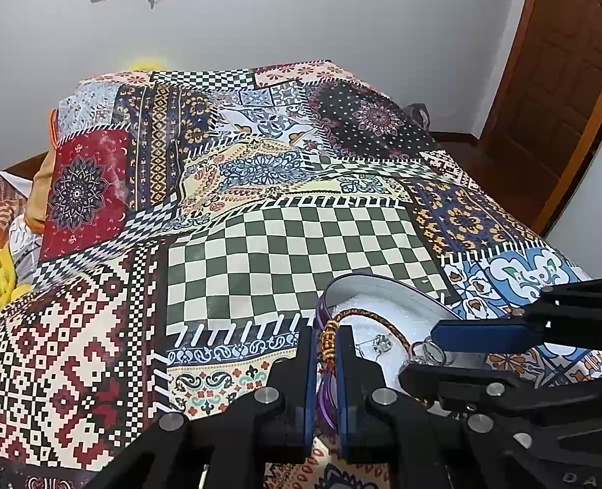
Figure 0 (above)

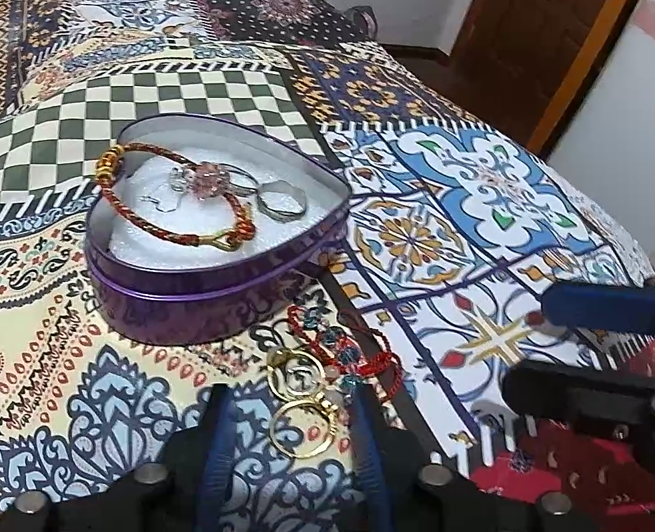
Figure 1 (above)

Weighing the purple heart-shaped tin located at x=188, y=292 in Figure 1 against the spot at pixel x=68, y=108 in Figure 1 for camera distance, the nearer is the purple heart-shaped tin located at x=188, y=292 in Figure 1.
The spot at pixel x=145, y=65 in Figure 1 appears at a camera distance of 229 millimetres.
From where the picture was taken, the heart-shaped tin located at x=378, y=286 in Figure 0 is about 180 millimetres away.
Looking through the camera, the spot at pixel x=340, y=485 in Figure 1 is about 106 millimetres away.
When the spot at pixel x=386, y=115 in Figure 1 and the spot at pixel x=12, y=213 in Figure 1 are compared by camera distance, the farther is the spot at pixel x=386, y=115 in Figure 1.
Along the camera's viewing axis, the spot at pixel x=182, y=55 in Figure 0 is 1048 millimetres out.
